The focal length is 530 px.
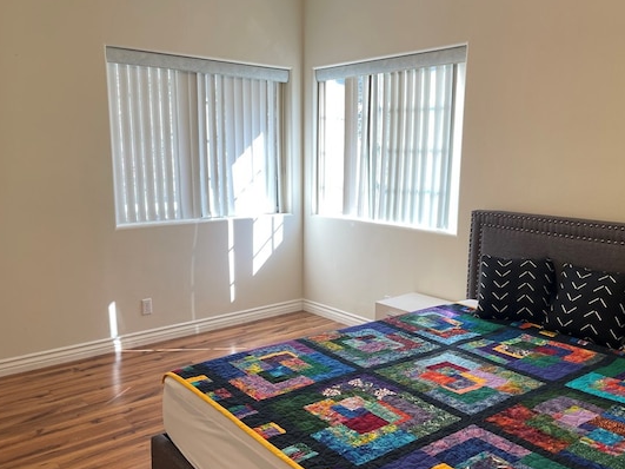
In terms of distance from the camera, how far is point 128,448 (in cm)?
275

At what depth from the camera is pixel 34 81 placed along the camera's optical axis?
3.60 metres

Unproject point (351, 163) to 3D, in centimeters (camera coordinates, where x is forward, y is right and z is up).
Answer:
(468, 34, 62)

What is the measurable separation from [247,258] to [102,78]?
185 centimetres

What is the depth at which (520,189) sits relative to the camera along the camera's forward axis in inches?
133

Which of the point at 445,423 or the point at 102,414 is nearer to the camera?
the point at 445,423

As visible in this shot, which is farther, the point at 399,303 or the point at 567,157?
the point at 399,303

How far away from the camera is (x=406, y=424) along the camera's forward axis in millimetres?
1865

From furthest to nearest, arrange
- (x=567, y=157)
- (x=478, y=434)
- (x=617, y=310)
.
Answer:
(x=567, y=157)
(x=617, y=310)
(x=478, y=434)

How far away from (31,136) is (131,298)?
1.35 m

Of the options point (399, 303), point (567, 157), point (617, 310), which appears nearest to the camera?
point (617, 310)

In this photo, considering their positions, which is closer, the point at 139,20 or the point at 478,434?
the point at 478,434

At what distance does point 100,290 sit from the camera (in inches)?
157

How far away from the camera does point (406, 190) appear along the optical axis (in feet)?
13.8

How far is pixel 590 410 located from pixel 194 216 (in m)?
3.32

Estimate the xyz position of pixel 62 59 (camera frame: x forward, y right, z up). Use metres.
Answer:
(3.68, -1.68, 1.18)

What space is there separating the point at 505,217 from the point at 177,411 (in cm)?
230

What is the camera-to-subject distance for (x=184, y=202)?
441cm

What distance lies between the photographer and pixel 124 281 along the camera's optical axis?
4.09 metres

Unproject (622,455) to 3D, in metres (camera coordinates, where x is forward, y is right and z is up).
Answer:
(1.67, 1.00, -0.71)

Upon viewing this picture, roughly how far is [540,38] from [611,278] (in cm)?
148

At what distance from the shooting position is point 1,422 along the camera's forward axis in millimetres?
3018

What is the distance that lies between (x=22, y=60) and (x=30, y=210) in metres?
0.97
